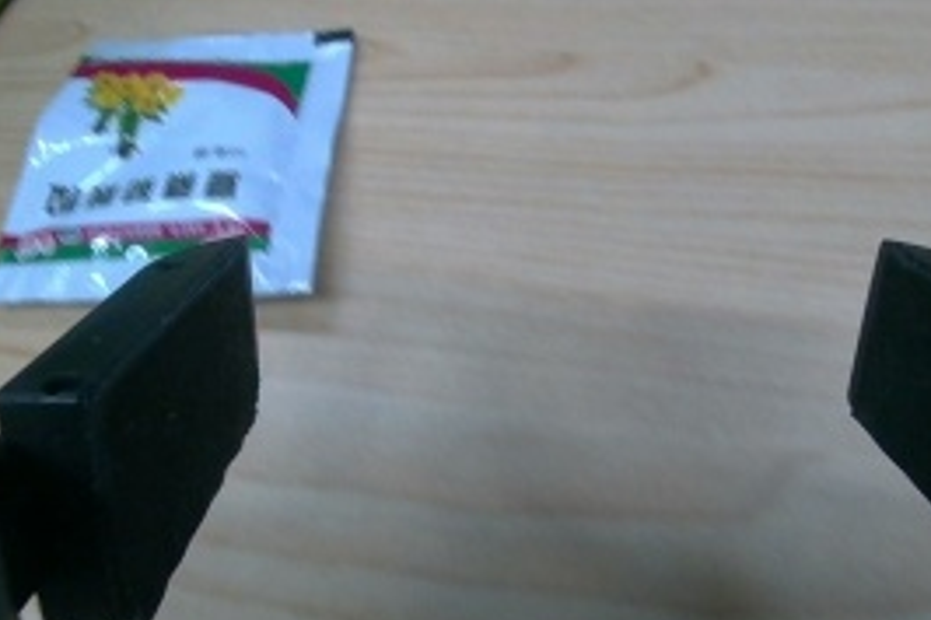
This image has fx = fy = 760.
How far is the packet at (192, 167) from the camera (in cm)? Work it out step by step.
True size ≈ 6.7 cm
Endpoints: (22, 173), (330, 163)
Size in pixels = √((330 − 22)² + (173 − 163)²) = 308 px
Depth = focal length × true size ÷ size in pixels = 760 × 6.7 ÷ 308 = 16.5 cm
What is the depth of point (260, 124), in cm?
17.1
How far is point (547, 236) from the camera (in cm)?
16.0
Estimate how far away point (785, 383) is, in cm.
13.9
